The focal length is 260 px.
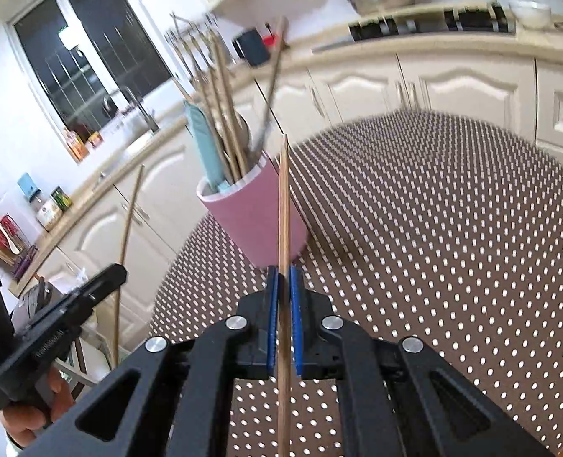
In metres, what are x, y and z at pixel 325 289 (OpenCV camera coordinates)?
(0.041, 0.057, 0.236)

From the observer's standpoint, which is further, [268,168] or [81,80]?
[81,80]

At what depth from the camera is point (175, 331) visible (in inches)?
10.85

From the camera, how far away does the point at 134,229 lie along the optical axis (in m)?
1.045

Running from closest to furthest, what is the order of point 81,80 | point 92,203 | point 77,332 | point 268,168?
point 77,332, point 268,168, point 92,203, point 81,80

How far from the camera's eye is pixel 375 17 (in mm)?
592

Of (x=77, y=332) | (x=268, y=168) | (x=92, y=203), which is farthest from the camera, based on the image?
(x=92, y=203)

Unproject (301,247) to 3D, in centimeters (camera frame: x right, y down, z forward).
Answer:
(2.2, 2.1, 28.5)

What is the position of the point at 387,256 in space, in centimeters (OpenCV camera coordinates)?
(9.8, 2.8, 22.7)

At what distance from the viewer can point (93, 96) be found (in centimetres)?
118.0

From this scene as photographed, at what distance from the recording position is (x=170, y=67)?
1.354 metres

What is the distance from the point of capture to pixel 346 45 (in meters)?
0.683

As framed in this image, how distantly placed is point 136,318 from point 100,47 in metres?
1.693

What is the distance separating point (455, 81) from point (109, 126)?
5.657 ft

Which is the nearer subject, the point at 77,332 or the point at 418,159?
the point at 77,332

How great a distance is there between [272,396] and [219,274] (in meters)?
0.174

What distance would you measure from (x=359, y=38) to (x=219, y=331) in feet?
3.238

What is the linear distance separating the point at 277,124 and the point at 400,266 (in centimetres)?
120.4

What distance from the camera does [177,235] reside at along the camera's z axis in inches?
46.61

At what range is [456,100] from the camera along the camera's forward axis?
1.635 ft

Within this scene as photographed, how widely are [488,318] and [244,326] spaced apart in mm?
183

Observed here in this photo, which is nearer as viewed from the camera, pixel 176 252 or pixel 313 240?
pixel 313 240

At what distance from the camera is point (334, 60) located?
708 mm
